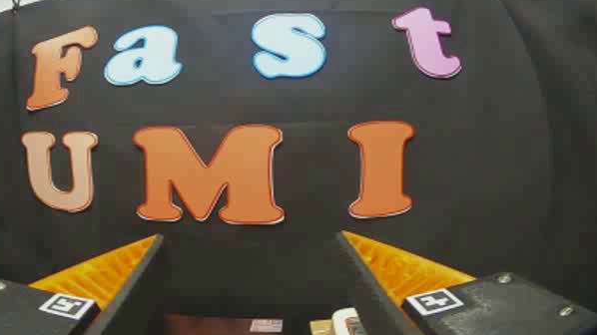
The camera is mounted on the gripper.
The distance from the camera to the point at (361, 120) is 34.1 in.
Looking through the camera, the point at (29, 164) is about 31.0 in away.
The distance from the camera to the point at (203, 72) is 33.2 in.
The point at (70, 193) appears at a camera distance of 31.3 in.
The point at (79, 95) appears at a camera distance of 32.1 in.
